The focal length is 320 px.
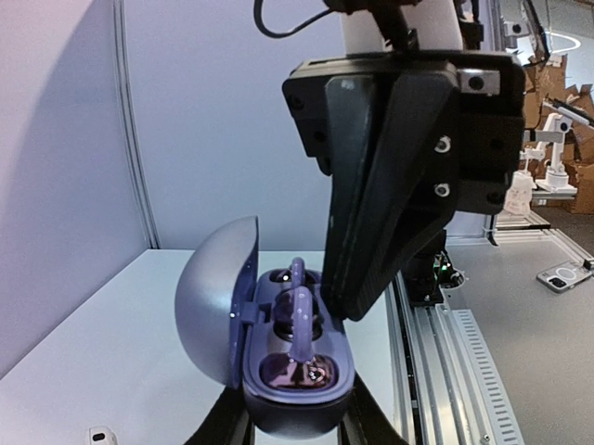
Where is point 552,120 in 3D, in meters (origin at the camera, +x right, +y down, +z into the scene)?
(0.715, -0.270, 0.644)

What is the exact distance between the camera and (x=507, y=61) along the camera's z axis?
0.09m

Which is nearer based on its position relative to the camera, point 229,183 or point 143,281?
point 143,281

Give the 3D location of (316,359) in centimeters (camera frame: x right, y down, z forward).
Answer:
(0.5, 3.2, 6.7)

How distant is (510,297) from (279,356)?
651 mm

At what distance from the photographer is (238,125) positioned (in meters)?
0.80

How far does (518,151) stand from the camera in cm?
10.3

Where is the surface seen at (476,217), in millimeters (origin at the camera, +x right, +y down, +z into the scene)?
(504, -3, 777)

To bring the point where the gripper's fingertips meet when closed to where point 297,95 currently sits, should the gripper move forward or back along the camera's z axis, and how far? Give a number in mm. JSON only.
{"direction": "forward", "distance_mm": 31}

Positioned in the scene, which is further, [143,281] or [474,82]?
[143,281]

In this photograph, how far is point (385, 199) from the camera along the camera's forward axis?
86mm

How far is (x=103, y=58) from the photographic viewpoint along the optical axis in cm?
70.2

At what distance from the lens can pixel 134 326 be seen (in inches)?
22.13

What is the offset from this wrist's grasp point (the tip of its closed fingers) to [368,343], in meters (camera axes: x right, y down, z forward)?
(0.121, 0.154, 0.391)

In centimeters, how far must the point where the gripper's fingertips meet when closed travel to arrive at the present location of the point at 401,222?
6.6

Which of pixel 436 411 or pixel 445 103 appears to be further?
pixel 436 411

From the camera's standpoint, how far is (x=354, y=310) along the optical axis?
0.286 ft

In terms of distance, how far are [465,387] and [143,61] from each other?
1057mm

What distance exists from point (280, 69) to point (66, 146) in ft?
1.85

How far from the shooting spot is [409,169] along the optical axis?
85 millimetres

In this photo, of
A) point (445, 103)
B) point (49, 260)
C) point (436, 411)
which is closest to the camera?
point (445, 103)

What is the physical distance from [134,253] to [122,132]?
0.37m

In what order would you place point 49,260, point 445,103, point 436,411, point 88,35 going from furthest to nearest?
1. point 88,35
2. point 49,260
3. point 436,411
4. point 445,103

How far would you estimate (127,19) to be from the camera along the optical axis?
2.381 feet

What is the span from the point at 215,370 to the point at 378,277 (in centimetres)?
5.4

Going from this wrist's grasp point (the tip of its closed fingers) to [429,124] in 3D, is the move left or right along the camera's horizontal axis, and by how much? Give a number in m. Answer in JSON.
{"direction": "right", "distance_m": 0.039}

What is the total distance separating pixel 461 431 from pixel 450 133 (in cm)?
39.3
